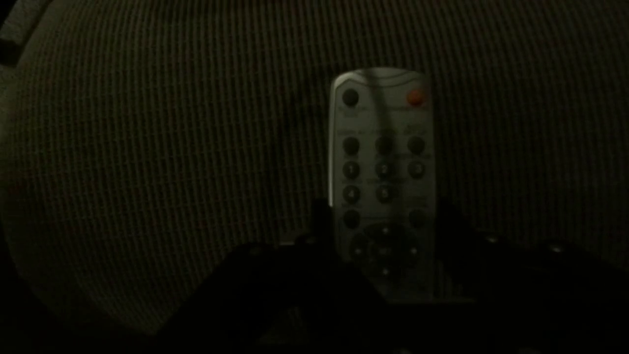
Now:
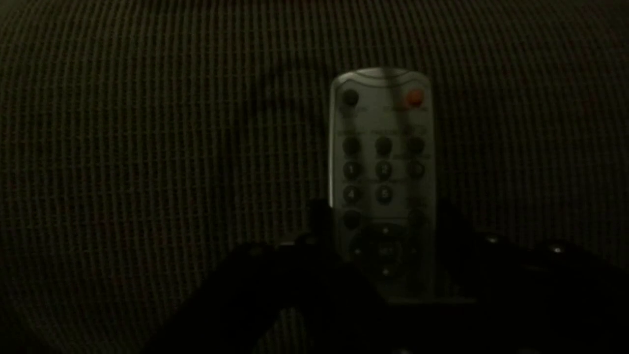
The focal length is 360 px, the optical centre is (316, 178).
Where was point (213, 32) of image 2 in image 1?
[219, 36]
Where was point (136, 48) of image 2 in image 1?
[154, 57]
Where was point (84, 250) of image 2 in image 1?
[129, 234]
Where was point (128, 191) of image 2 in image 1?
[159, 183]
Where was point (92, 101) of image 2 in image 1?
[122, 107]
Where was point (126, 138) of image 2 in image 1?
[153, 138]
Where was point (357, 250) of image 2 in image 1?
moved
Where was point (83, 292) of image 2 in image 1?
[131, 269]
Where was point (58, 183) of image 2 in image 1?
[102, 179]
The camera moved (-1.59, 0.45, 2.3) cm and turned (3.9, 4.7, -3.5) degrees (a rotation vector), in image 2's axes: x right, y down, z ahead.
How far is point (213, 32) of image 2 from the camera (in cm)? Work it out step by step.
Same point in image 1: (219, 36)
Lens distortion: small
Corrected for the turn = (219, 36) rotated by (-3.9, -4.7, 3.5) degrees = (198, 54)
Disparity in y = 54 − 32 = 22 px
Pixels from centre = 54 − 178 = -124 px
Depth = (focal length × move down − pixels from centre × move ahead) / disparity = (360 × 0.45 − (-124) × 2.3) / 22 = (162 − (-285.2)) / 22 = 447.2 / 22 = 20.3 cm
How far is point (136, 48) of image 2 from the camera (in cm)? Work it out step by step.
Same point in image 1: (154, 57)
Lens distortion: small
Corrected for the turn = (154, 57) rotated by (-3.9, -4.7, 3.5) degrees = (128, 69)
Disparity in y = 69 − 48 = 21 px
Pixels from centre = 69 − 178 = -109 px
Depth = (focal length × move down − pixels from centre × move ahead) / disparity = (360 × 0.45 − (-109) × 2.3) / 21 = (162 − (-250.7)) / 21 = 412.7 / 21 = 19.7 cm
